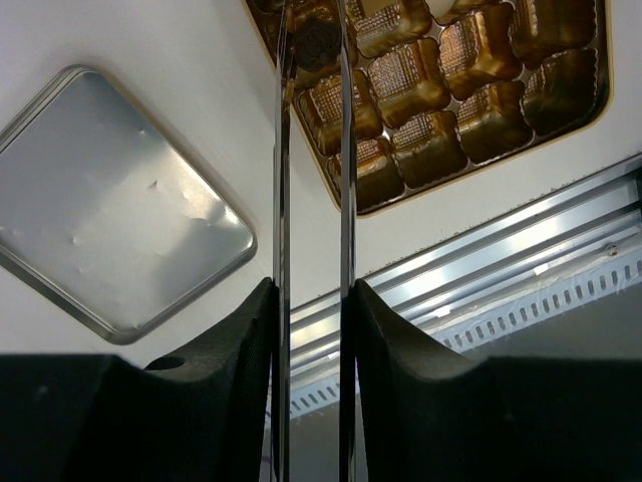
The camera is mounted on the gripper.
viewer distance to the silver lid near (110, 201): 311 mm
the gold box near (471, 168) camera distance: 254 mm
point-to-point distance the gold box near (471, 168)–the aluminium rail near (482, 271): 136 mm
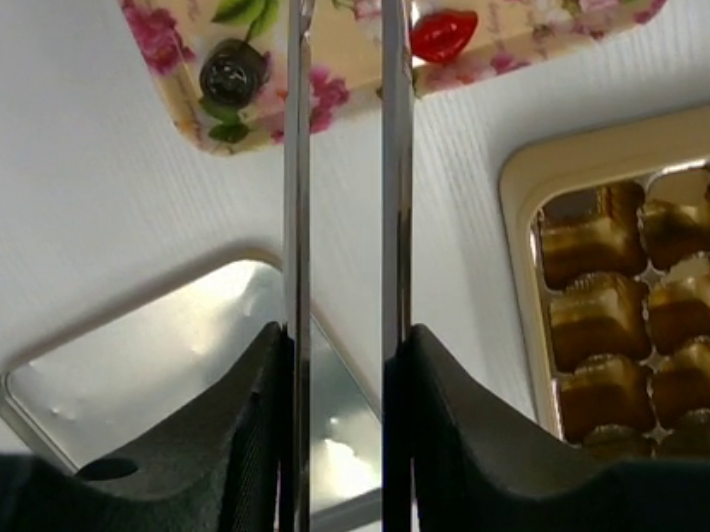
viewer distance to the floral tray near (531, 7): 275 mm
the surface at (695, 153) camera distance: 250 mm
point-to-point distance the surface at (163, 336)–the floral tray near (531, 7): 239 mm
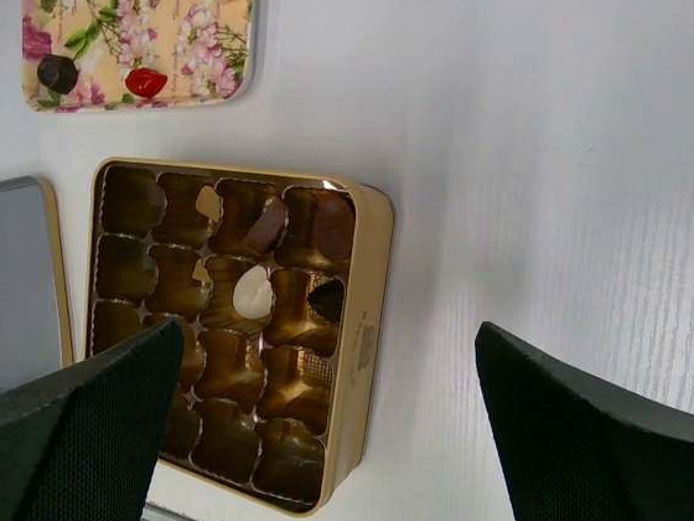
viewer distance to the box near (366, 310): 259 mm
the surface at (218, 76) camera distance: 323 mm
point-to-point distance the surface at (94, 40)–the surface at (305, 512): 361 mm
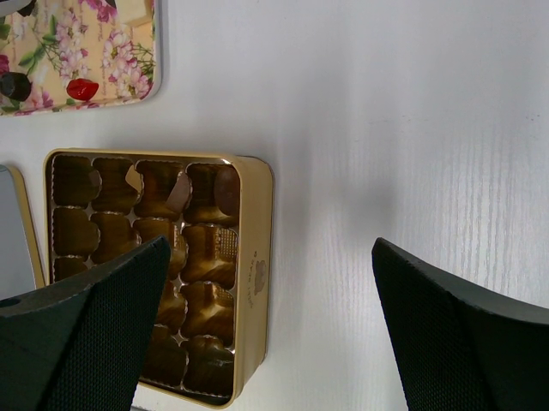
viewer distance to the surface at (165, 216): 251 mm
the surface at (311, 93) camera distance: 248 mm
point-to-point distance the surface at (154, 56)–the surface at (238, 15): 79 mm
